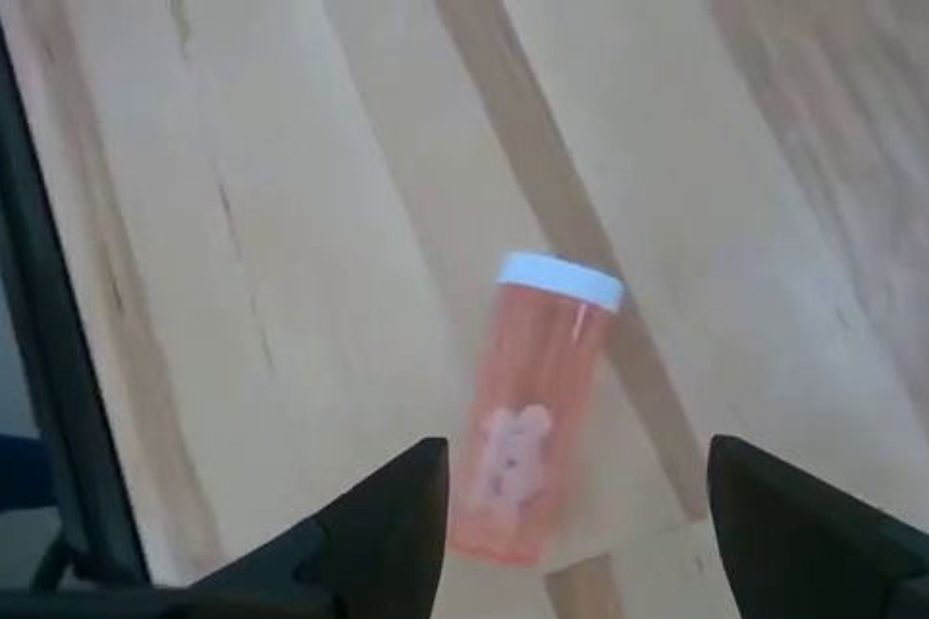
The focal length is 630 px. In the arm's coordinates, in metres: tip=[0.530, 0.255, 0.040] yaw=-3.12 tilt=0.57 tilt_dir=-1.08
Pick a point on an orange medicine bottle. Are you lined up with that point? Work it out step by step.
Orange medicine bottle: at (532, 419)
Spot straight below the gripper: (607, 454)
Error right in the image ≈ -0.017 m
Error up in the image ≈ 0.008 m
Image right, in the arm's axes = (cos(yaw), sin(yaw)) = (cos(-3.12), sin(-3.12)) = (-1.000, -0.022)
Image up, in the arm's axes = (-sin(yaw), cos(yaw)) = (0.022, -1.000)
Move = error right × image right + error up × image up = -0.017 × (-1.000, -0.022) + 0.008 × (0.022, -1.000) = (0.017, -0.008) m
Goal = tip + move = (0.530, 0.255) + (0.017, -0.008) = (0.547, 0.247) m
Length of the move = √(0.017² + (-0.008)²) = 0.019 m
Lined up (within 0.02 m)? 0.019 < 0.02, so yes
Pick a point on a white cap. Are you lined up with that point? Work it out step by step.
White cap: at (561, 284)
Spot straight below the gripper: (607, 454)
Error right in the image ≈ -0.008 m
Error up in the image ≈ 0.038 m
Image right, in the arm's axes = (cos(yaw), sin(yaw)) = (cos(-3.12), sin(-3.12)) = (-1.000, -0.022)
Image up, in the arm's axes = (-sin(yaw), cos(yaw)) = (0.022, -1.000)
Move = error right × image right + error up × image up = -0.008 × (-1.000, -0.022) + 0.038 × (0.022, -1.000) = (0.009, -0.038) m
Goal = tip + move = (0.530, 0.255) + (0.009, -0.038) = (0.539, 0.217) m
Length of the move = √(0.009² + (-0.038)²) = 0.039 m
Lined up (within 0.02 m)? 0.039 ≥ 0.02, so no
